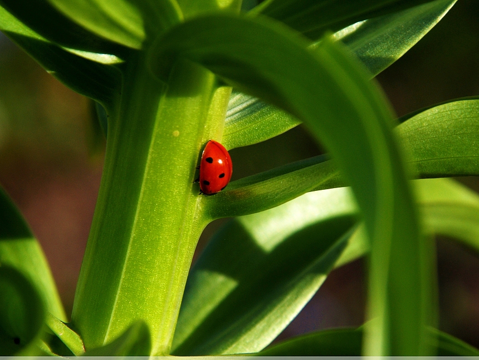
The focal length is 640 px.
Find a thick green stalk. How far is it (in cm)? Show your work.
Position in the image: (148, 205)
Opposite edges: (112, 339), (181, 62)
Size in pixels = sqrt((181 - 112)**2 + (339 - 62)**2) = 285 px
Physical size ~ 3.9 cm
Distance from the camera = focal length * physical size / size in pixels = 640 * 3.9 / 285 = 8.8 cm
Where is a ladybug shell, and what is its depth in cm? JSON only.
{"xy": [215, 168], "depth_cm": 10.3}
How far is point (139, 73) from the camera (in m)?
0.088
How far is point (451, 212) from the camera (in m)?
0.136
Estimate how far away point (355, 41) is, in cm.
10.9
